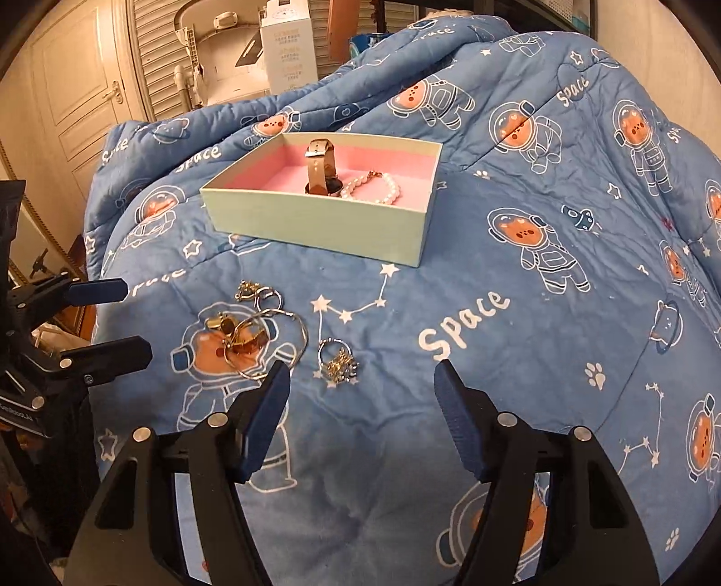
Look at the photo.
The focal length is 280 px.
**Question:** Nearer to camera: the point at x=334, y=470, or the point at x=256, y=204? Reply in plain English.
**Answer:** Between the point at x=334, y=470 and the point at x=256, y=204, the one more in the foreground is the point at x=334, y=470.

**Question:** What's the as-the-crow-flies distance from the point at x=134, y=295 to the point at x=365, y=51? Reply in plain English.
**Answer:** Measured point to point, the point at x=134, y=295 and the point at x=365, y=51 are 52.4 centimeters apart.

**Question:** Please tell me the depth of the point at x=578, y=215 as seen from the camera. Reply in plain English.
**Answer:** From the viewpoint of this photo, the point at x=578, y=215 is 24.9 centimeters away.

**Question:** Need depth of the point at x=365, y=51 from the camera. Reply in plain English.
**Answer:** From where the picture was taken, the point at x=365, y=51 is about 37.0 centimeters away.

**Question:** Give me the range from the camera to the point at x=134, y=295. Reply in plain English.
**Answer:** The camera is separated from the point at x=134, y=295 by 18.8 centimeters.

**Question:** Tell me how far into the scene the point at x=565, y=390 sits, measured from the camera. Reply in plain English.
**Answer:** The picture puts the point at x=565, y=390 at a depth of 13.2 centimeters.

